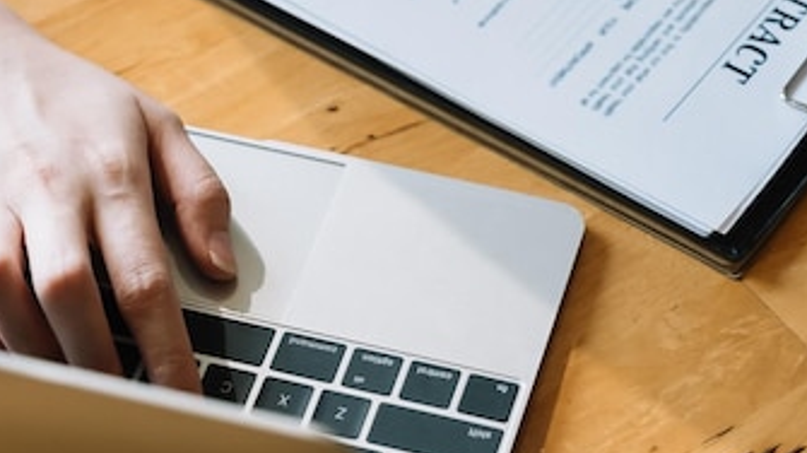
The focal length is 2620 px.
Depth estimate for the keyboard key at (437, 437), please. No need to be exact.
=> about 83 cm
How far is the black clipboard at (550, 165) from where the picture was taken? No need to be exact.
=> about 91 cm
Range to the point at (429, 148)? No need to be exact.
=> about 92 cm
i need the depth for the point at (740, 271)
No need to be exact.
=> about 88 cm
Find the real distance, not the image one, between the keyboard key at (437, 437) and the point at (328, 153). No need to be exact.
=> about 12 cm
